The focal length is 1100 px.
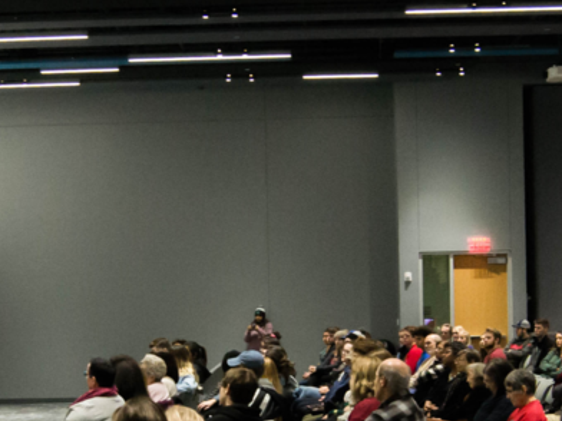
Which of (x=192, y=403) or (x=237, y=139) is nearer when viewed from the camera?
(x=192, y=403)

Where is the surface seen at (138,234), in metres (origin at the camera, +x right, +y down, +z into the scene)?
(-2.29, 0.39, 18.32)

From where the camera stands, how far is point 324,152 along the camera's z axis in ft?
59.4

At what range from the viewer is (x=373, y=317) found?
1779cm

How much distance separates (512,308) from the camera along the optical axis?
16.7 metres

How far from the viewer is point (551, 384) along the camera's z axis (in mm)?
9489

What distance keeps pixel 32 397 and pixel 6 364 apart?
0.67 m

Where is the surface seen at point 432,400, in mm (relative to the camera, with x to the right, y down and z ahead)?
(1252, 1574, 9060)

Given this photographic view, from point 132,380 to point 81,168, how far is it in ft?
40.7

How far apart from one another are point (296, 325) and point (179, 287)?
6.49 feet

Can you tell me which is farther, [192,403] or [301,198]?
[301,198]

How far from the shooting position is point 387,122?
18.0 metres

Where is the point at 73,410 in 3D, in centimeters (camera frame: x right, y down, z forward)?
(-122, 119, 674)

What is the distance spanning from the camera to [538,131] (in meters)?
17.3

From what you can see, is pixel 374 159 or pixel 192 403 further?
pixel 374 159

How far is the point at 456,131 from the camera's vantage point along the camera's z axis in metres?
17.0

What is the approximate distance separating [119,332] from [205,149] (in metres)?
3.27

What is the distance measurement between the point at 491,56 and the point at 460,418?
941 centimetres

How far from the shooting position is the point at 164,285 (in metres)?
18.2

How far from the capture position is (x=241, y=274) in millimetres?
18076

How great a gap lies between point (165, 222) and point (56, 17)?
5151mm
